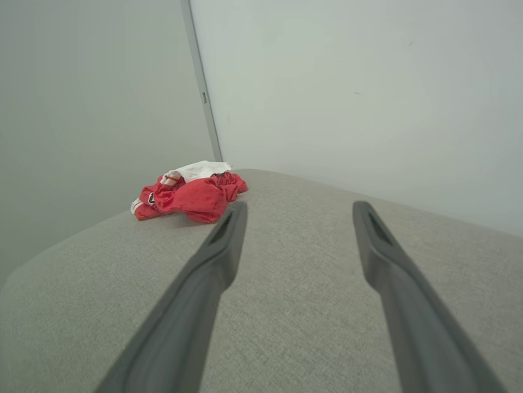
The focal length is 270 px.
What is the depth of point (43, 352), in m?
0.252
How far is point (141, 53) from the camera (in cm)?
77.4
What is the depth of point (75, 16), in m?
0.639
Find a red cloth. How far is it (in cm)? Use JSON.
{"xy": [201, 197], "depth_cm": 40.2}
